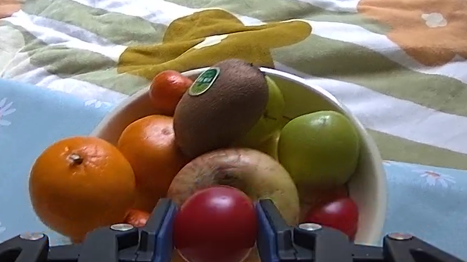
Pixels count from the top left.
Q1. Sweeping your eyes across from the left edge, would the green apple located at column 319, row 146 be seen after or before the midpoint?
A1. After

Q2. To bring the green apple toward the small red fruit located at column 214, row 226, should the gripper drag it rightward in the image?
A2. No

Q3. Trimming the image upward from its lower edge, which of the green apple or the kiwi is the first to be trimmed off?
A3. The green apple

